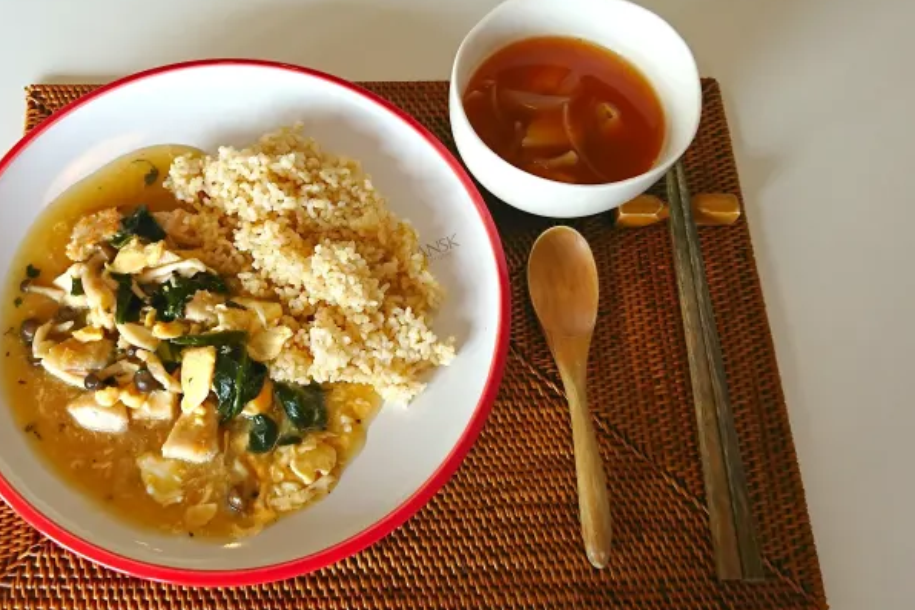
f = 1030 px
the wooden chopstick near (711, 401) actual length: 7.8in
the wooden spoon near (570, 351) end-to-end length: 6.7in
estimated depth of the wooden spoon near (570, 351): 20.0in
